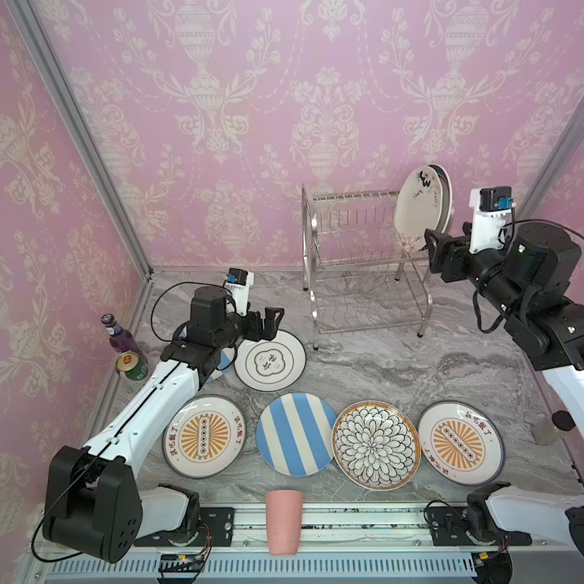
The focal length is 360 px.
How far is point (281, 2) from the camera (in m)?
0.714
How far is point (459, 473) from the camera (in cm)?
81.6
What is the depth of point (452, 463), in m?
0.830
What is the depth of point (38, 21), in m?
0.732
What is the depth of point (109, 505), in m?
0.404
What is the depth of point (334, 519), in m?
0.786
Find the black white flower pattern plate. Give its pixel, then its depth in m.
(376, 444), 0.860 m
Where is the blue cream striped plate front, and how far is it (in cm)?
(296, 434), 88.2 cm
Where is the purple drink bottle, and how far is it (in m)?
(121, 339), 0.895 m
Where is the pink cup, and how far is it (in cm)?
(284, 509), 72.3 cm
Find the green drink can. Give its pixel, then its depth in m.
(134, 366), 0.881 m
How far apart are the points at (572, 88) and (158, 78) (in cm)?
94.2
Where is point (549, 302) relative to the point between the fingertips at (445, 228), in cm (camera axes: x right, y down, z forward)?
6.6, 12.9, -16.6
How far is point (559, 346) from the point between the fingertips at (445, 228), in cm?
28.4
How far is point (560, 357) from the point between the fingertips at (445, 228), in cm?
29.1
